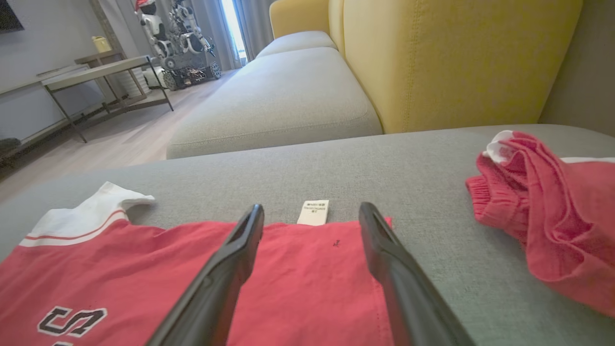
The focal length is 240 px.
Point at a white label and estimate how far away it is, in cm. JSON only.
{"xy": [314, 209], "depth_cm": 23.3}
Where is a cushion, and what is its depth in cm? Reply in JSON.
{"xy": [293, 101], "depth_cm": 61.8}
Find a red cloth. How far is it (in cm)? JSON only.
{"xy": [543, 198], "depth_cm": 14.3}
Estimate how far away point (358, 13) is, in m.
0.781
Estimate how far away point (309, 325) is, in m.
0.143
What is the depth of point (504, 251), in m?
0.176
